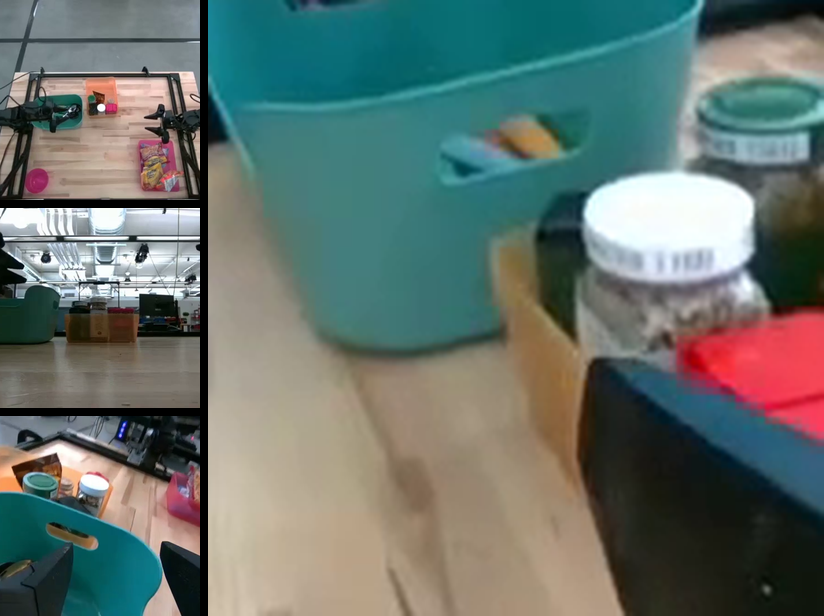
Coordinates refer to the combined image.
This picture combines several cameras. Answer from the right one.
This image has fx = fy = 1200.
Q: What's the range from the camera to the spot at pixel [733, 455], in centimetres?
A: ~9.1 cm
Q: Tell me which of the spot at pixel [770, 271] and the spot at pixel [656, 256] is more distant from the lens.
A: the spot at pixel [770, 271]
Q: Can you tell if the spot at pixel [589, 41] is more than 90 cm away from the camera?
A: no
